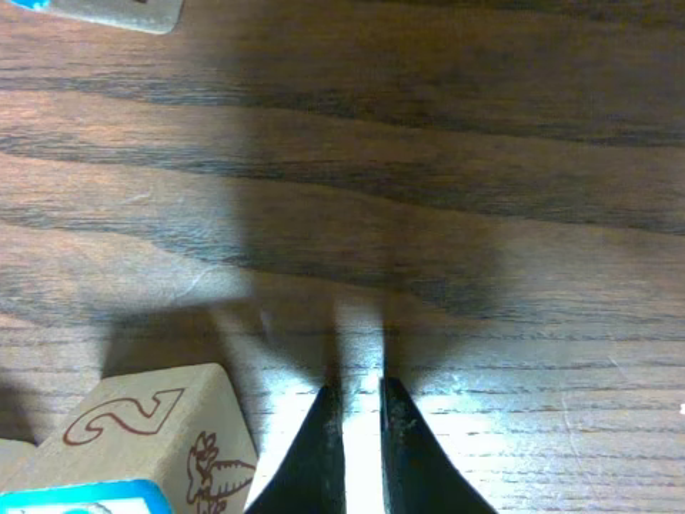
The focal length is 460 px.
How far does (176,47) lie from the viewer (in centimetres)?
7.5

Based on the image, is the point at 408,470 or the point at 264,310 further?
the point at 264,310

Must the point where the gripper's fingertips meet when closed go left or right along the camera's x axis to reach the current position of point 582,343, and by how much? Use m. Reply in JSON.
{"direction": "right", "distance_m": 0.045}

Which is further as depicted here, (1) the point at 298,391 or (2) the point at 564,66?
(1) the point at 298,391

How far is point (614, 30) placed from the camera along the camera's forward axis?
0.069 metres

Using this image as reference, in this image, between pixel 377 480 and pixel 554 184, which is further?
pixel 377 480

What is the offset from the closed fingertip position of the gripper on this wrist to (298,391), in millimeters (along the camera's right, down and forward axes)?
(-10, -6, 2)

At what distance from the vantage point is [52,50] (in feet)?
0.251

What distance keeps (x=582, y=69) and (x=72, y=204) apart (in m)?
0.091

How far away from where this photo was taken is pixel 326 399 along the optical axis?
8.7 cm

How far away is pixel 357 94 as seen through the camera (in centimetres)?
7.5

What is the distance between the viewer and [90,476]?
72 millimetres

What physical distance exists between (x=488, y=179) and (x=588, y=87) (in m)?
0.020

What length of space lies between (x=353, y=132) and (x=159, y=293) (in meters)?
0.049

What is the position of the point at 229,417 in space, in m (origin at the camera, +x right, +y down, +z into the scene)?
(-0.023, 0.032, 0.094)

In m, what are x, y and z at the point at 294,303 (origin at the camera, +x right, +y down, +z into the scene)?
(-0.009, 0.009, 0.090)

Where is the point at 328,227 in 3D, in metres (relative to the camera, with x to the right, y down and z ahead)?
(-0.002, -0.005, 0.084)

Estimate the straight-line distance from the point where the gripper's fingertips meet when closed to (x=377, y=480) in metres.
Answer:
0.019

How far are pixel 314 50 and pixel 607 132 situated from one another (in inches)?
1.93

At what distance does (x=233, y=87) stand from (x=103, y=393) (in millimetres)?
65

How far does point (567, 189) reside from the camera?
7.8cm

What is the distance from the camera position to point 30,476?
7.4 cm

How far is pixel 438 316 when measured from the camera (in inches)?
3.46

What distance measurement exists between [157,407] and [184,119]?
5.2cm
